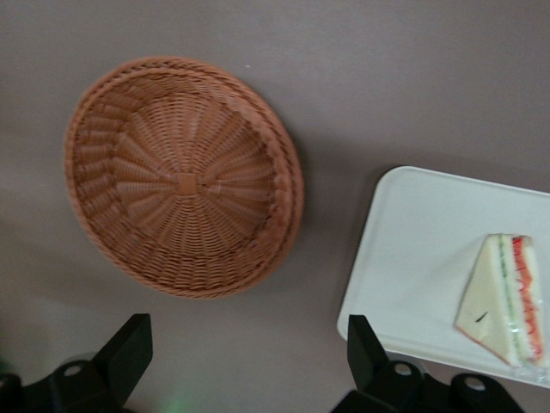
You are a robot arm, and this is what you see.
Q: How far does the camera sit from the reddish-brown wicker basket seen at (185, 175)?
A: 17.0 in
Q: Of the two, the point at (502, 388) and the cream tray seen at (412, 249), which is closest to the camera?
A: the point at (502, 388)
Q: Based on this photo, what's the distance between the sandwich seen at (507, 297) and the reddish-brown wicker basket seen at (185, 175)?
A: 16.2 in
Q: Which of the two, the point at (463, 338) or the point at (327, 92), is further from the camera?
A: the point at (463, 338)
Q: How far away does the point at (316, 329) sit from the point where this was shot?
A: 19.5 in
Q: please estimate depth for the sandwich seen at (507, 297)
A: 14.8 in
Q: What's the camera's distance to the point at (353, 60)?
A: 14.5 in
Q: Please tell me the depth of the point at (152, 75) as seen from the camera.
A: 14.1 in
